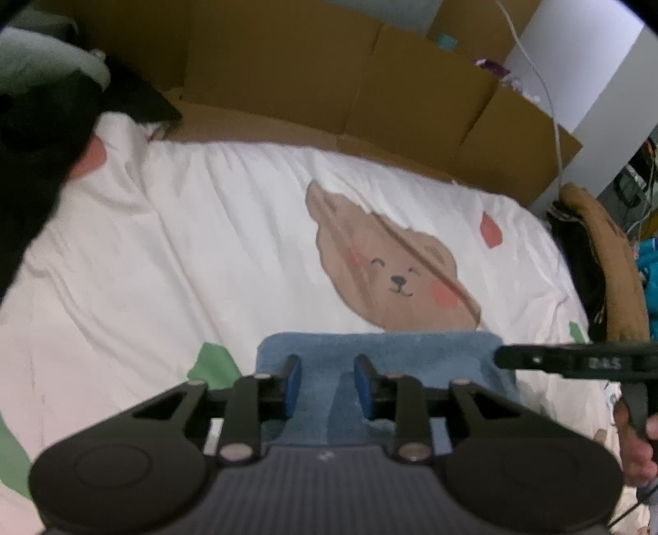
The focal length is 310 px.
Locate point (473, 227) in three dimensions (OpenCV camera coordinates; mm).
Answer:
(208, -90, 394)

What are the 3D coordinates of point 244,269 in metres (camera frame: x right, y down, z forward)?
(-0.067, -0.017, 0.241)

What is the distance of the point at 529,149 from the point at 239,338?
0.562 meters

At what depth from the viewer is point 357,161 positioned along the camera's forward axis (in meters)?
0.387

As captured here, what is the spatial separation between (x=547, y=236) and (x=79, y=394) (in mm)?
673

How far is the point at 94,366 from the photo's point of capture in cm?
16.0

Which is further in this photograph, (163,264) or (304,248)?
(304,248)

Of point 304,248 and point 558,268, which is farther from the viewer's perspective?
point 558,268

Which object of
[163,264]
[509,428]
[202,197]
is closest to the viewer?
[509,428]

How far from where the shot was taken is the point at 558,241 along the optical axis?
1.481 ft

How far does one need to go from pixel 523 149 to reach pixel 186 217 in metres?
0.550

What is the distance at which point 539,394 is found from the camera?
27.3cm

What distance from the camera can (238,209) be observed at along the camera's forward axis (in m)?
0.272

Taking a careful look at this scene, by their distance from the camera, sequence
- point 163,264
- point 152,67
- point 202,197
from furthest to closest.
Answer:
point 152,67
point 202,197
point 163,264

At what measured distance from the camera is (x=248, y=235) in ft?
0.853

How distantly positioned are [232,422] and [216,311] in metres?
0.156

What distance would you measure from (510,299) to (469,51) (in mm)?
624

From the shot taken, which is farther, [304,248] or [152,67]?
[152,67]

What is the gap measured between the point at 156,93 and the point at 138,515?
503 millimetres

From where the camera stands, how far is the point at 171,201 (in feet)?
0.815

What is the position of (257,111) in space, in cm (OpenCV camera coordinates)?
(-12.1, -31.0, 45.5)

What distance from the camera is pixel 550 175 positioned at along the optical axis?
451 mm

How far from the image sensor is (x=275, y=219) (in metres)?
0.279
